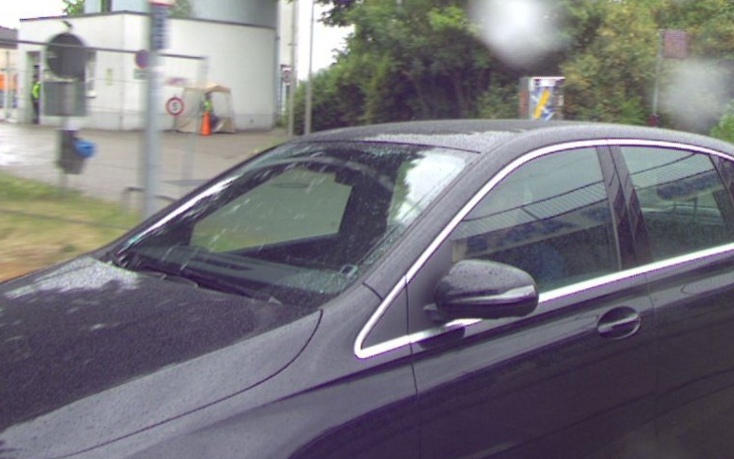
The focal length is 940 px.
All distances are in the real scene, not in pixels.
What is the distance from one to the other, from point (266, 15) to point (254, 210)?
3306 centimetres

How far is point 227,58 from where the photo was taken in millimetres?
32828

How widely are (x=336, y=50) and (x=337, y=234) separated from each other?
984 inches

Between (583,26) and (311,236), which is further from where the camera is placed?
(583,26)

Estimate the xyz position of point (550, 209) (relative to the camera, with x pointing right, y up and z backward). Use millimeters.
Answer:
(691, 75, -3552)

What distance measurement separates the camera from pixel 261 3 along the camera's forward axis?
117 ft

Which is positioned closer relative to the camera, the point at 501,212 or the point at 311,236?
the point at 501,212

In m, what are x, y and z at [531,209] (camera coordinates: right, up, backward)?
(0.62, 0.07, -3.56)

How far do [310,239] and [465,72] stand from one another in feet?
56.5

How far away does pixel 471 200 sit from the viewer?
2898mm

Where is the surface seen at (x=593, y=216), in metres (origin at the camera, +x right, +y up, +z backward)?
(0.87, 0.05, -3.62)

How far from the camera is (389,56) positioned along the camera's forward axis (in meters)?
19.2

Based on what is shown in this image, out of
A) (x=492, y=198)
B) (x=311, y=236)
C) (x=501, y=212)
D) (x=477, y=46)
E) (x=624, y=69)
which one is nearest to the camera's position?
(x=492, y=198)

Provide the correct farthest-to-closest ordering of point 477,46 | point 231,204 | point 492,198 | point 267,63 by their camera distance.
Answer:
point 267,63, point 477,46, point 231,204, point 492,198

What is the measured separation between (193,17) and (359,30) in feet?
43.2

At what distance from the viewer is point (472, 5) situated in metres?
19.7

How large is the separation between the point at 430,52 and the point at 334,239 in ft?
57.1

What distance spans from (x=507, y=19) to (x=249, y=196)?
16558 mm

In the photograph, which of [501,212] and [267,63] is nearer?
[501,212]

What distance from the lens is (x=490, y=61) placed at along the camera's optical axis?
19593 mm

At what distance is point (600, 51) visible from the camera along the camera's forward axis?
1862cm

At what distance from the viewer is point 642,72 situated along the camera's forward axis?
18.7m

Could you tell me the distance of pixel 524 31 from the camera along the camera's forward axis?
19.4m
